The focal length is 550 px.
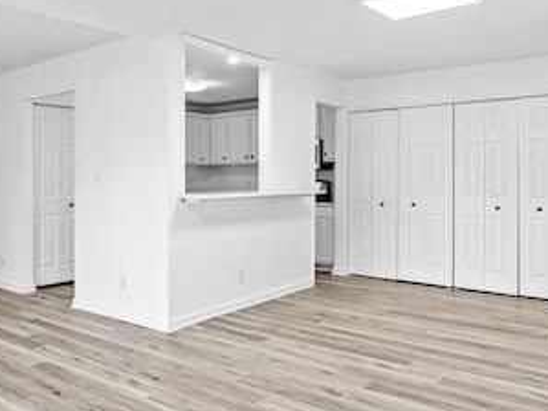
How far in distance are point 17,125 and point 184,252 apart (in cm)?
249

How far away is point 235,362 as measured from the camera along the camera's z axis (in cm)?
373

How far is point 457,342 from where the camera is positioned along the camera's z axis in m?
4.52

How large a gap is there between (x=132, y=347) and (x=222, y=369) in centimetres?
74

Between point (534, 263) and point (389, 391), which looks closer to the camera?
point (389, 391)

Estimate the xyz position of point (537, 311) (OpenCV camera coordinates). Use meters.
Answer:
(2.36, 0.96, 5.73)

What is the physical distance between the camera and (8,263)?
18.4 feet

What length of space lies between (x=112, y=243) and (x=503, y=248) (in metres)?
4.17

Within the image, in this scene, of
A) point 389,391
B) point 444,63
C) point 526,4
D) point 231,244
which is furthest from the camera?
point 444,63

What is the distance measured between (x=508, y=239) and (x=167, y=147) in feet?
13.0

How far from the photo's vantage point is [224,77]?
657 centimetres

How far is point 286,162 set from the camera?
19.5ft

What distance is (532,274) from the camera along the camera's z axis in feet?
20.8

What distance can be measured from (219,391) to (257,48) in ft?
10.6

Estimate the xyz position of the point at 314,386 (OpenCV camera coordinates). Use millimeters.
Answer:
(207, 1060, 3401)

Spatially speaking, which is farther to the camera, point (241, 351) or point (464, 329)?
point (464, 329)

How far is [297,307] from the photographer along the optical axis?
17.8 ft

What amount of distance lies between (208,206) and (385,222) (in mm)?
2927

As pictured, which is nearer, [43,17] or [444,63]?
[43,17]

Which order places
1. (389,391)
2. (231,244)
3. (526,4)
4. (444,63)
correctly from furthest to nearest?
(444,63), (231,244), (526,4), (389,391)

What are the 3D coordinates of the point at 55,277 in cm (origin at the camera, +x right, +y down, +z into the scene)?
(-250, 84, 594)

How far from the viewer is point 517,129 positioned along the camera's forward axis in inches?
248

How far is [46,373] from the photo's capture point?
10.7 ft
